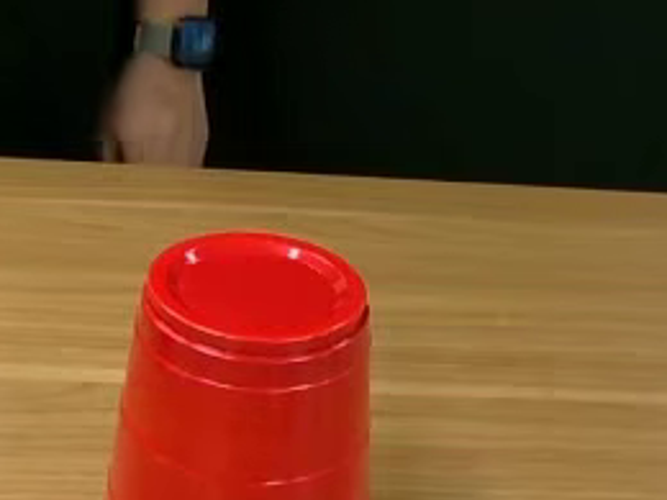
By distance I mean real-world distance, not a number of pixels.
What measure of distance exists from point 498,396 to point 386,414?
55 millimetres

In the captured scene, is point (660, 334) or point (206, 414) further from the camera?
point (660, 334)

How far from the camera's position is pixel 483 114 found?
875 millimetres

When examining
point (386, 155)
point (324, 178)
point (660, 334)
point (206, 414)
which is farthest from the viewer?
point (386, 155)

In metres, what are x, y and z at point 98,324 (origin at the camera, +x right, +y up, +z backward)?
(-0.110, -0.035, -0.459)

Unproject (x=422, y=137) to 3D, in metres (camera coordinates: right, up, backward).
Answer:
(0.075, 0.099, -0.876)

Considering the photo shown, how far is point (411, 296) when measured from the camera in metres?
0.517

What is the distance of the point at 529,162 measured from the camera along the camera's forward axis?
906 mm

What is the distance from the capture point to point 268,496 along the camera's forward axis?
0.269 m

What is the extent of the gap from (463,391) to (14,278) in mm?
223

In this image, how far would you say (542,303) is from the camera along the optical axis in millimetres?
528

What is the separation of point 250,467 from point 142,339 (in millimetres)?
44

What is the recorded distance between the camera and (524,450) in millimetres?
416

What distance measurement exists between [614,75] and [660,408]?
487 mm

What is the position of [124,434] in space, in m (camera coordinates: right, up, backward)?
(-0.058, -0.051, -0.275)

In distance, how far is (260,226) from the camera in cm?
56.8

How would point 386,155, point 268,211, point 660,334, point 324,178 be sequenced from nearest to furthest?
point 660,334
point 268,211
point 324,178
point 386,155

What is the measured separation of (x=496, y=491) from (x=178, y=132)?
0.368 meters

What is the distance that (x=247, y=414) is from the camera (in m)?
0.259

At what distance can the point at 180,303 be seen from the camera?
0.264 metres

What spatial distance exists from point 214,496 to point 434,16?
628 mm

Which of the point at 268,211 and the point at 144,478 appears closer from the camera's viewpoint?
the point at 144,478
